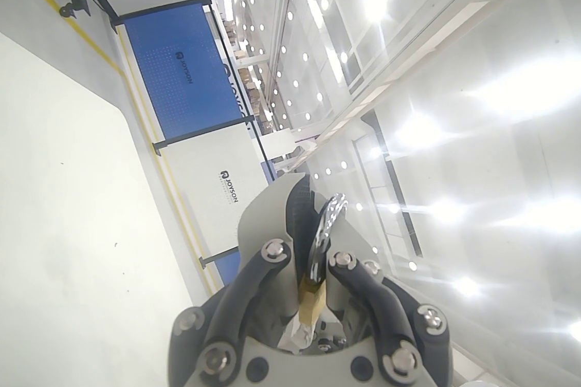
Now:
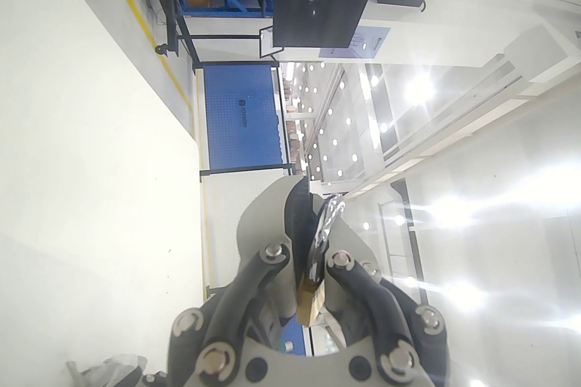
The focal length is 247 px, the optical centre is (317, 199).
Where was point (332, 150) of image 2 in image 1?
[295, 93]
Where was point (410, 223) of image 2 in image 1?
[386, 153]
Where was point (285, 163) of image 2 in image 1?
[246, 116]
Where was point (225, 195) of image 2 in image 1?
[191, 164]
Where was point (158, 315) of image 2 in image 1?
[124, 317]
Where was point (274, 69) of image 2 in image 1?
[207, 8]
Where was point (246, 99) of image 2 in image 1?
[183, 50]
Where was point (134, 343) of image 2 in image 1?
[98, 358]
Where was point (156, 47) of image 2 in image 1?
[60, 10]
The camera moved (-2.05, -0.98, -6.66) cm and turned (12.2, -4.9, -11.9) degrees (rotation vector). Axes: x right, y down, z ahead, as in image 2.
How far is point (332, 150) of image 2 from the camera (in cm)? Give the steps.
In image 1: (295, 93)
Lens distortion: small
With the camera's turn undone = (295, 93) rotated by (-12.2, 4.9, 11.9) degrees = (332, 151)
Parallax in y = 151 - 150 = 1 px, too small to triangulate
Depth ≈ 800.9 cm
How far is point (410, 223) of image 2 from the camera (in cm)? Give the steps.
In image 1: (386, 153)
Lens distortion: small
With the camera's turn undone = (386, 153) rotated by (-12.2, 4.9, 11.9) degrees = (411, 223)
Parallax in x = 411 - 410 = 1 px, too small to triangulate
Depth ≈ 635.5 cm
